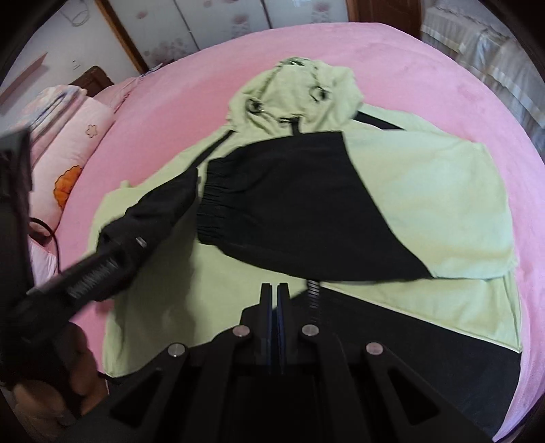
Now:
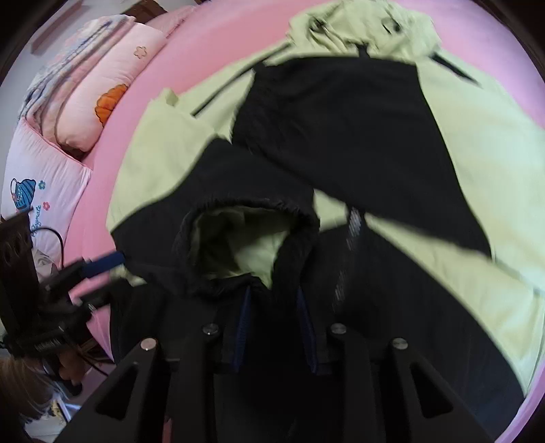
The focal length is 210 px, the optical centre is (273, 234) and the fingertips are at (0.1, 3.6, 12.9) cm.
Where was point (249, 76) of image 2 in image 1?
[202, 171]
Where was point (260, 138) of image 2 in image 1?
[224, 235]
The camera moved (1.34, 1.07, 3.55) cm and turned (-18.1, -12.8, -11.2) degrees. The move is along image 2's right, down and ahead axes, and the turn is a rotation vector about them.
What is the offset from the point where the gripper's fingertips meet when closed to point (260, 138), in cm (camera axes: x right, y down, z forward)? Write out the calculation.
Same point in image 1: (224, 235)
Lens distortion: too large to triangulate
Depth ≈ 17.2 cm
Right of the camera ≈ -1.1 cm
Down from the camera ≈ -8.6 cm
From the fingertips = (right, down, depth) - fingertips = (-1.1, -8.6, 17.2) - (0.1, 3.6, 12.9) = (-1.2, -12.2, 4.3) cm
Would closing now pinch that exact spot? no
